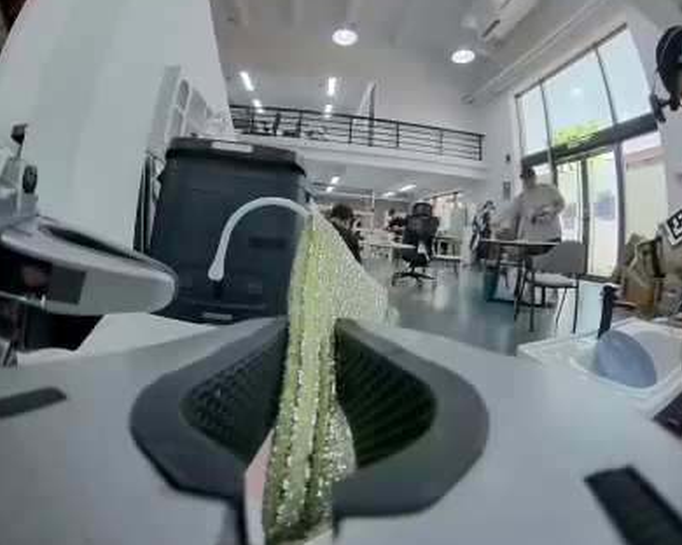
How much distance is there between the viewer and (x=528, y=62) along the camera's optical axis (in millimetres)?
3358

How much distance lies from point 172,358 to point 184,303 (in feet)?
2.945

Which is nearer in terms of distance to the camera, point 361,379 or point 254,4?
point 361,379

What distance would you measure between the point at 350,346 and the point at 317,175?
20.536ft

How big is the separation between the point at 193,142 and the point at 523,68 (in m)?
6.137

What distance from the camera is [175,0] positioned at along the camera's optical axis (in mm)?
413

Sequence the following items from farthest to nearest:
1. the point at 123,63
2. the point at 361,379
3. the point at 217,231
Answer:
the point at 217,231, the point at 123,63, the point at 361,379

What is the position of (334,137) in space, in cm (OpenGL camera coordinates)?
(-10.8, 318.3, -566.1)

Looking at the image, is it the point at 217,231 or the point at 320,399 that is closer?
the point at 320,399

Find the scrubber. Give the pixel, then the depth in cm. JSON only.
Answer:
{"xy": [315, 351], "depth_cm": 10.4}

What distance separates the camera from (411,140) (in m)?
5.682

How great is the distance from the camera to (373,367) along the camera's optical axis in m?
0.089

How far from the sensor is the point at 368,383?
0.093m

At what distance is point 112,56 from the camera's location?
0.316m

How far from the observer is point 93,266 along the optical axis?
0.322ft

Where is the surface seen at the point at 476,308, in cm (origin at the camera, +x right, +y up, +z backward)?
(149.6, -45.0, -289.4)

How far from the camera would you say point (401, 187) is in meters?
6.106

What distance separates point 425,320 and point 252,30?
6.015 metres
